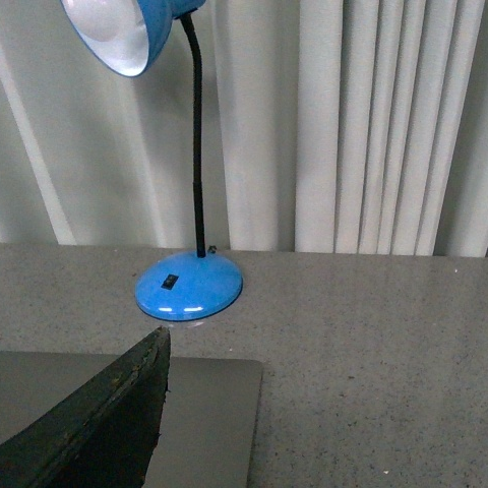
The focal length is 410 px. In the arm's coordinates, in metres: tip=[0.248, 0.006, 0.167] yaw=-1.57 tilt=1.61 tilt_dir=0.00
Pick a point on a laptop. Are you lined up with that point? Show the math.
Laptop: pixel (212, 407)
Where the gripper would land if lowered vertically: below the image
Error right in the image ≈ -0.091 m
Error up in the image ≈ 0.184 m
Image right, in the arm's axes = (cos(yaw), sin(yaw)) = (cos(-1.57), sin(-1.57)) = (0.001, -1.000)
Image up, in the arm's axes = (-sin(yaw), cos(yaw)) = (1.000, 0.001)
Move = error right * image right + error up * image up = -0.091 * (0.001, -1.000) + 0.184 * (1.000, 0.001) = (0.184, 0.091) m
New position = tip + move = (0.248, 0.006) + (0.184, 0.091) = (0.432, 0.097) m
Length of the move = sqrt(0.184^2 + 0.091^2) = 0.205 m
Lined up (within 0.02 m)? 0.205 >= 0.02, so no
